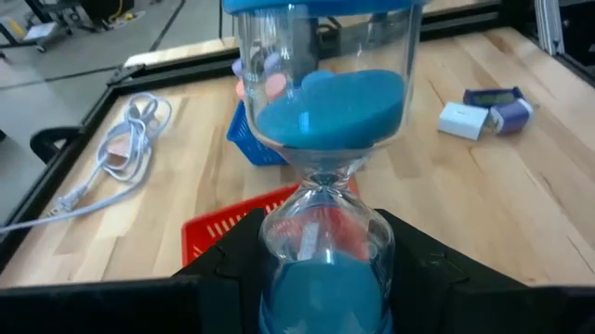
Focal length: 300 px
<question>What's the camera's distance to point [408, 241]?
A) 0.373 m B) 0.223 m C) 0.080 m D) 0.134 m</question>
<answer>C) 0.080 m</answer>
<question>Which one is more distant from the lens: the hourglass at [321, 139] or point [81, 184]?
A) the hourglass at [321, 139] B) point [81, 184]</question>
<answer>B) point [81, 184]</answer>
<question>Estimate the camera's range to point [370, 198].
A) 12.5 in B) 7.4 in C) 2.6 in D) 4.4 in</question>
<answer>A) 12.5 in</answer>
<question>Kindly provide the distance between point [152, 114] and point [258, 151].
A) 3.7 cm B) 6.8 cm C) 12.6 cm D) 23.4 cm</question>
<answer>D) 23.4 cm</answer>
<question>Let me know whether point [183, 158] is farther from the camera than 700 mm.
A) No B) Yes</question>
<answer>A) No</answer>
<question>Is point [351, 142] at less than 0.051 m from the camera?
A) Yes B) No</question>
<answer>B) No</answer>
